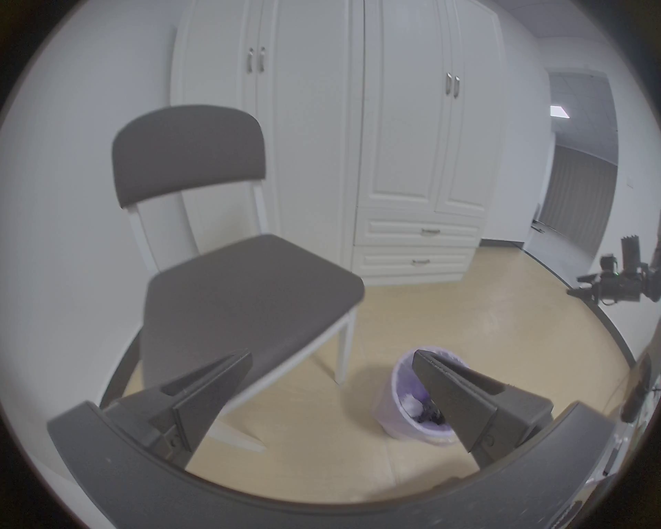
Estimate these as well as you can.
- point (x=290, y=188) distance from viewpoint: 68.6 cm
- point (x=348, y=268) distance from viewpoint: 92.2 cm
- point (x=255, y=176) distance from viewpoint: 44.3 cm
